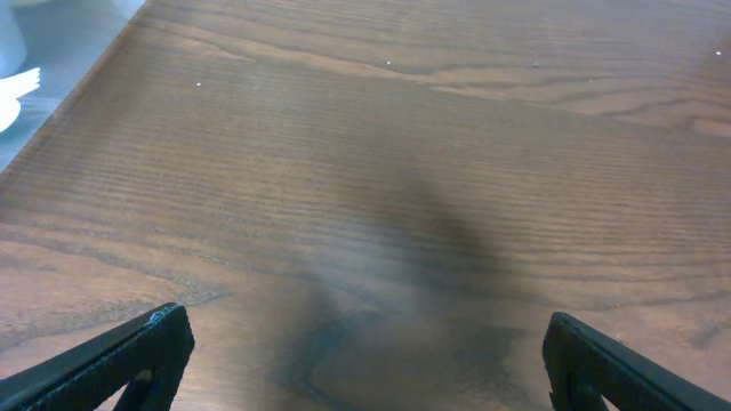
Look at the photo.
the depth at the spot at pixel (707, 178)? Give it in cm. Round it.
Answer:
28
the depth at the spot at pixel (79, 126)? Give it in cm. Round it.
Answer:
23
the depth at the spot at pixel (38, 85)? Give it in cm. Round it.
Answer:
24
